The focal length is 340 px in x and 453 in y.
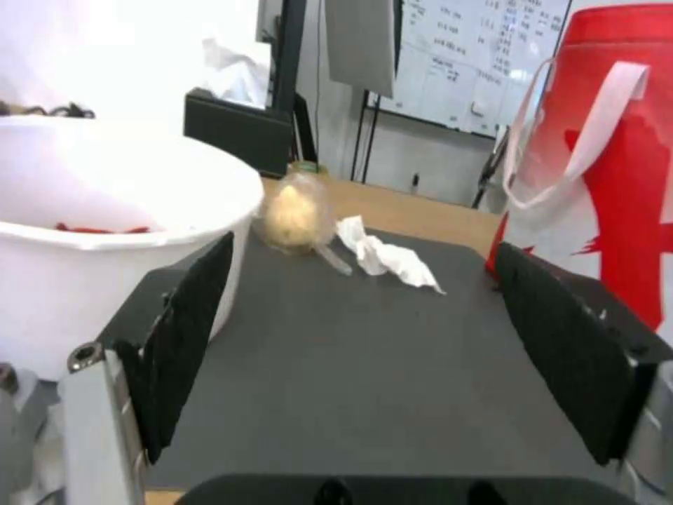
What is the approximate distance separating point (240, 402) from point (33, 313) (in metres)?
0.128

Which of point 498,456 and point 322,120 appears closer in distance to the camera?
point 498,456

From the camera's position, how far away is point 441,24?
287.1 cm

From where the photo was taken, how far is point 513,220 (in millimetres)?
485

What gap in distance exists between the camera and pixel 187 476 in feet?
0.644

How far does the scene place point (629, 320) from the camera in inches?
3.20

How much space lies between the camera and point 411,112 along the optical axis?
306.3cm

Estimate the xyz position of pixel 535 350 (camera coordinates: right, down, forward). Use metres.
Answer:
(0.061, 0.022, 0.103)

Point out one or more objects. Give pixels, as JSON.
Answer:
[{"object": "bowl", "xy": [104, 231]}]

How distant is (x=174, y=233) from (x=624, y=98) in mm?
389

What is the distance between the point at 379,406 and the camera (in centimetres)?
27.4

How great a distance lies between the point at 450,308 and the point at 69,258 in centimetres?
38.5

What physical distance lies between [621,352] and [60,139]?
0.412m

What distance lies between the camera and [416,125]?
3.349 m

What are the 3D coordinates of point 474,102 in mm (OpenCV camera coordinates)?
(1302, -1071, 3175)

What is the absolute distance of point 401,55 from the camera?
113.80 inches

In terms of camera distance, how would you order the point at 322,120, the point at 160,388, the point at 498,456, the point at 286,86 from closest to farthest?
the point at 160,388
the point at 498,456
the point at 286,86
the point at 322,120

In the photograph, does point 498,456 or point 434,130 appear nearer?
point 498,456
